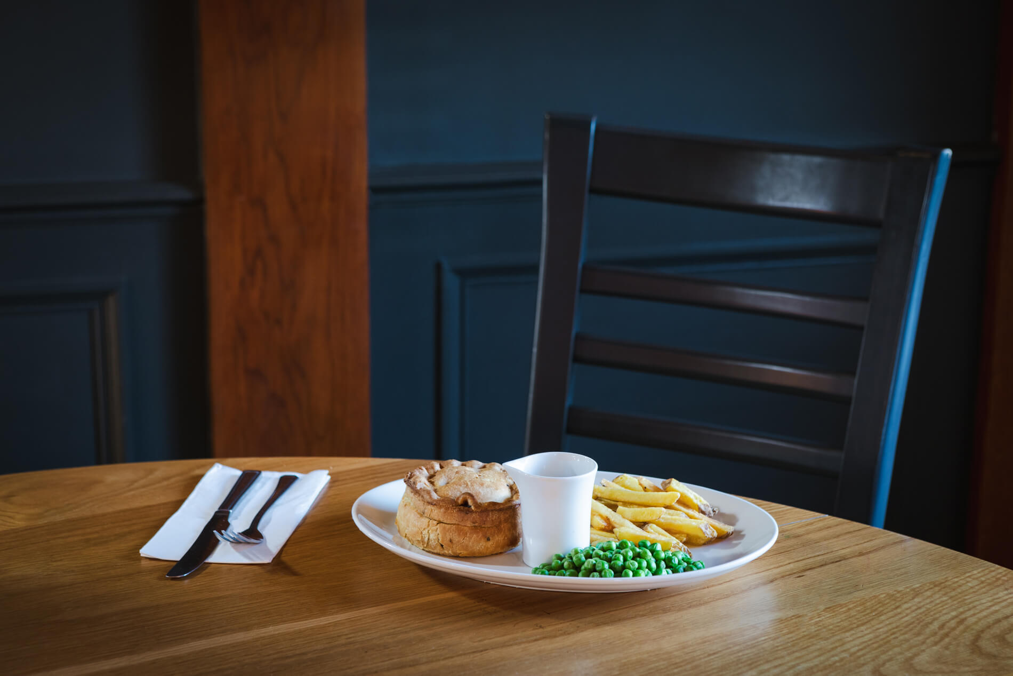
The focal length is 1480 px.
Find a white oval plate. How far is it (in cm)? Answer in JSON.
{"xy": [522, 574], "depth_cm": 106.8}
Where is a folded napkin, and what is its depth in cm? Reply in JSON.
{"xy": [242, 515], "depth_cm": 125.0}
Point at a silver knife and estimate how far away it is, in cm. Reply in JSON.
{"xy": [211, 527], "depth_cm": 120.9}
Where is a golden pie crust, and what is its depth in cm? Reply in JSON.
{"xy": [460, 509], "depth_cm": 111.7}
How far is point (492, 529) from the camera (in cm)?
112.7
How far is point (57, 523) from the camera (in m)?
1.232
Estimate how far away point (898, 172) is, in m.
1.481
